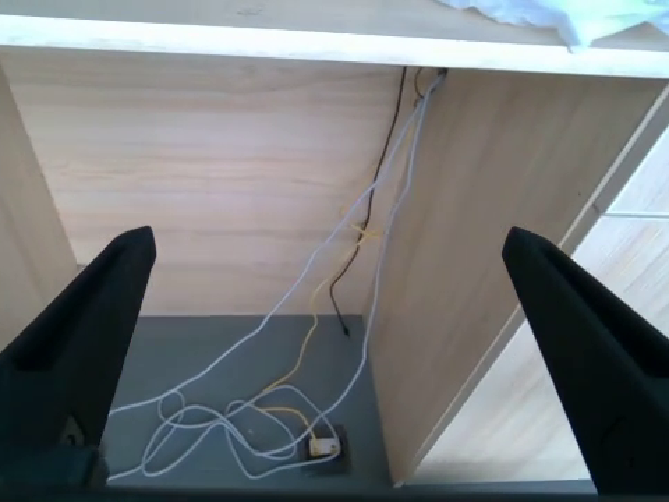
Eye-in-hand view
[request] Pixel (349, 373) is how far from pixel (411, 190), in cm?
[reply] 47.4
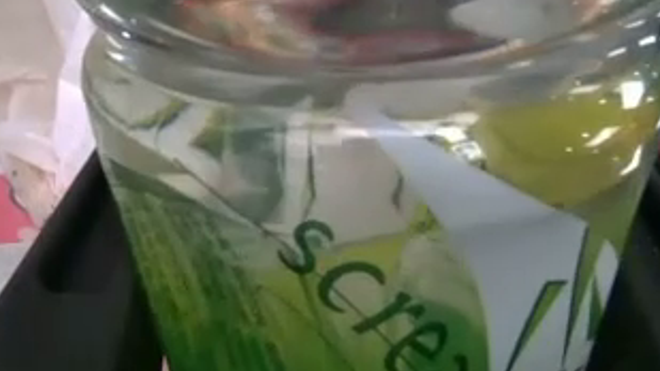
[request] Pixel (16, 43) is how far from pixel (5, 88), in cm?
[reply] 2.7
